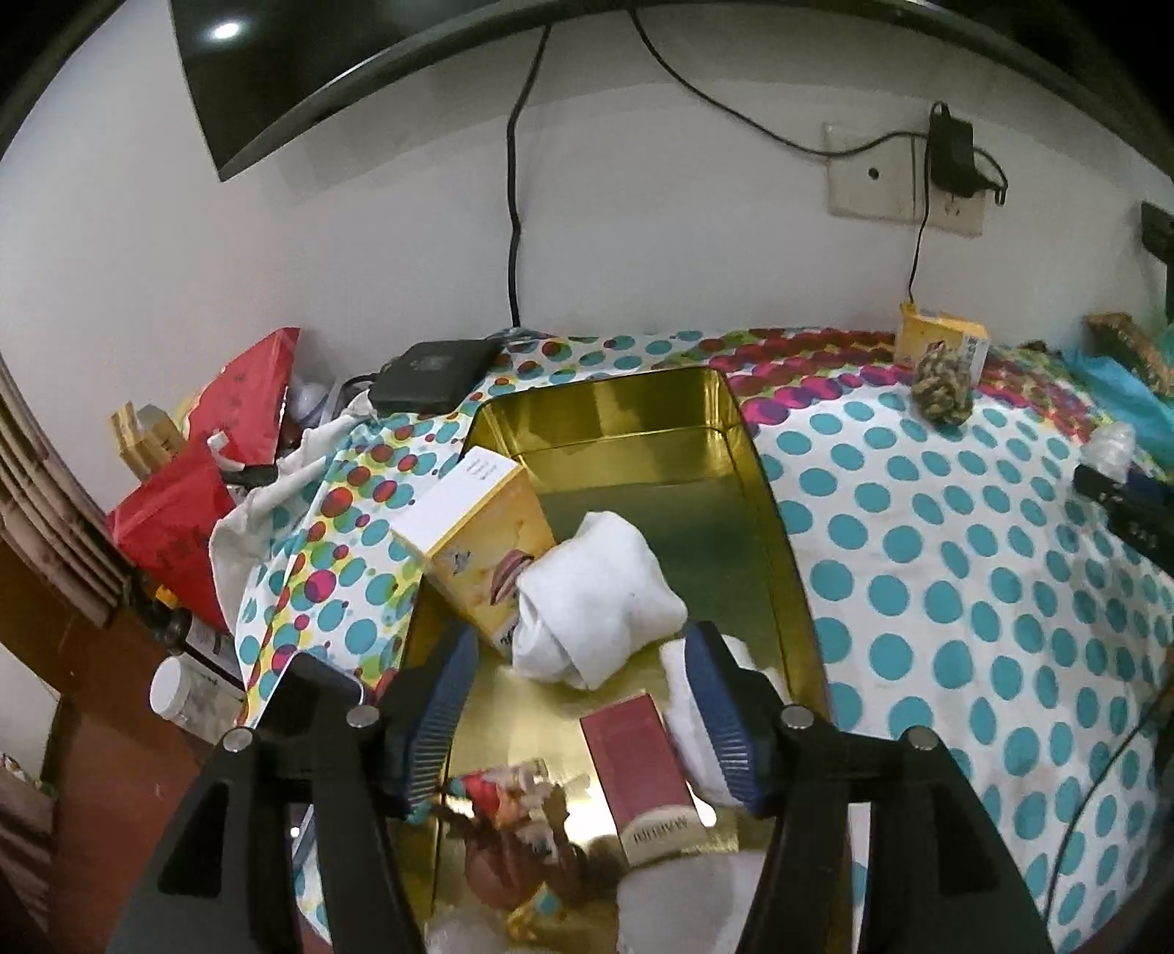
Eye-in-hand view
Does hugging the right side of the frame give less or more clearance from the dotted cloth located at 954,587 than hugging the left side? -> less
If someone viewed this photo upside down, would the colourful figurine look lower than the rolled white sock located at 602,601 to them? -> no
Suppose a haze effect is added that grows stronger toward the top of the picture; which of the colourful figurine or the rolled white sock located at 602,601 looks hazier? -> the rolled white sock
